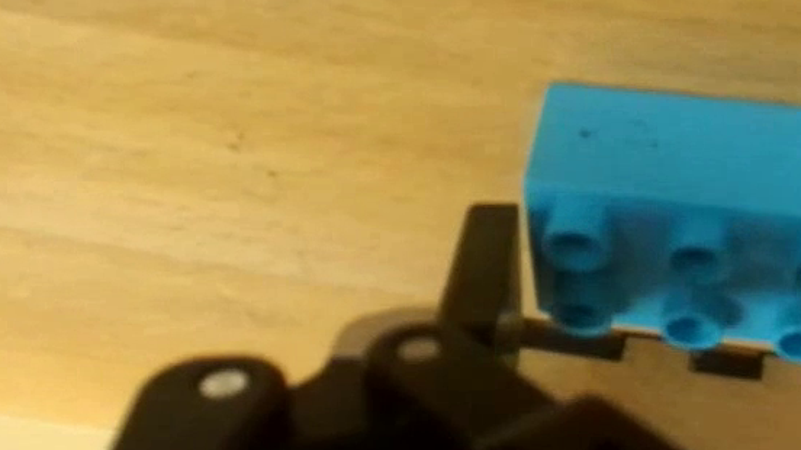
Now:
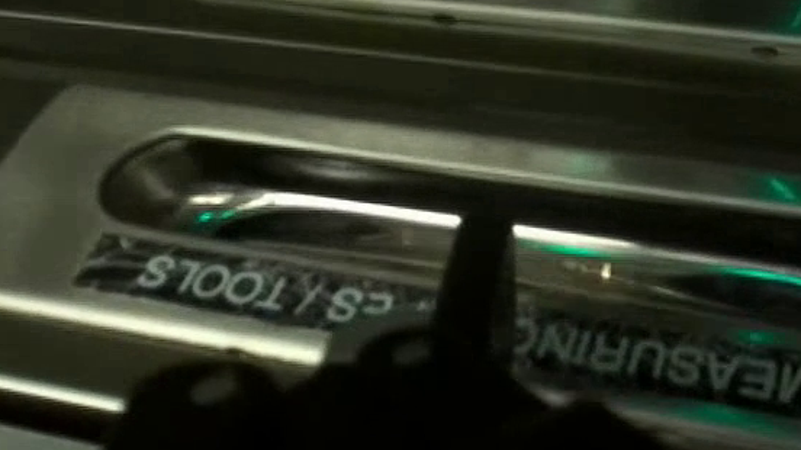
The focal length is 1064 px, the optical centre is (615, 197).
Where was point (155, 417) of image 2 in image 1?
on the gripper
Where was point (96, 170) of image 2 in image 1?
out of view
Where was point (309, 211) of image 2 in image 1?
out of view
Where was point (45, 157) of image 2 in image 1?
out of view
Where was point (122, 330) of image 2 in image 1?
out of view
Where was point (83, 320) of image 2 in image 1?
out of view
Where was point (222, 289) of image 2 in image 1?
out of view
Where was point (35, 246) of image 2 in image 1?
out of view
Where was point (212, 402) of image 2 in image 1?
on the gripper
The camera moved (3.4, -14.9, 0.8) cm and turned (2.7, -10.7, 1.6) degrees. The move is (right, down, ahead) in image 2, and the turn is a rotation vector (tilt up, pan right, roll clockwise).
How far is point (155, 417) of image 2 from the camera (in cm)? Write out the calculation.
In image 1: it moves with the camera, so can't triangulate
Depth by eye ≈ 10.1 cm
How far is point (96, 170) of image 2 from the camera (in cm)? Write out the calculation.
In image 1: out of view, so can't triangulate
Depth by eye ≈ 21.6 cm
